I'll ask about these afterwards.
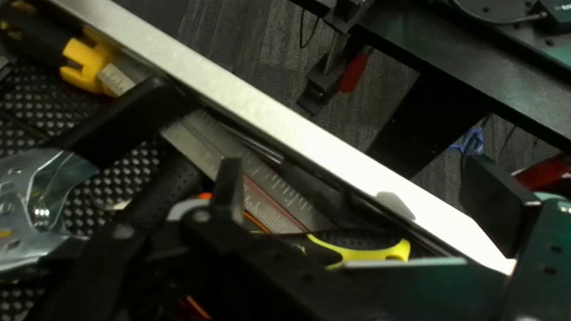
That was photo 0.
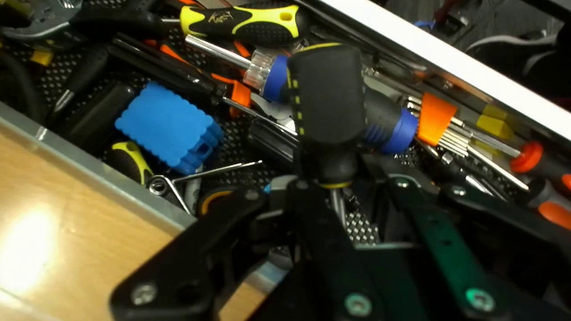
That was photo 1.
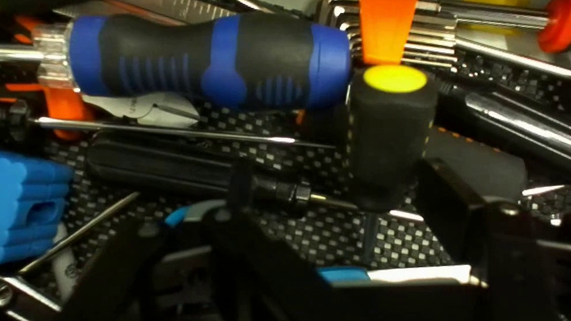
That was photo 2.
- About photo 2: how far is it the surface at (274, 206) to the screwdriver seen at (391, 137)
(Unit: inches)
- About 3.7 inches
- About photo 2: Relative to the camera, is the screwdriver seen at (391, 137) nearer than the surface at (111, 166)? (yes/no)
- Yes
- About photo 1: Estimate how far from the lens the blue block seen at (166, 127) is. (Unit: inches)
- About 11.4 inches
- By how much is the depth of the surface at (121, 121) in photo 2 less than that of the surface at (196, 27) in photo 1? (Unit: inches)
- 1.9 inches
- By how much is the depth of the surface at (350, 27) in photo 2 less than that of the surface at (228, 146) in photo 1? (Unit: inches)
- 3.3 inches
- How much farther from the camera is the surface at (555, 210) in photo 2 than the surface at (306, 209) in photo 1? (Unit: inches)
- 6.3 inches
